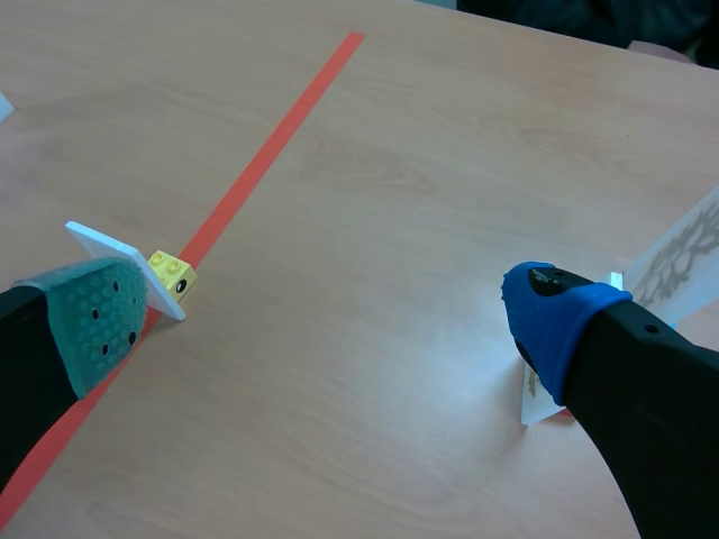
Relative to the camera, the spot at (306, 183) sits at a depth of 41.0 cm.
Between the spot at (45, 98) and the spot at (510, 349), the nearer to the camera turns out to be the spot at (510, 349).
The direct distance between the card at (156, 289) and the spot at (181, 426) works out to 9.5 cm.
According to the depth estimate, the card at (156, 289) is 29.7 cm from the camera.
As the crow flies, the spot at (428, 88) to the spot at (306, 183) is 18.6 cm.
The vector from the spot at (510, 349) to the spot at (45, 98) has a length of 53.5 cm.
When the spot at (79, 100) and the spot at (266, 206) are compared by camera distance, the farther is the spot at (79, 100).
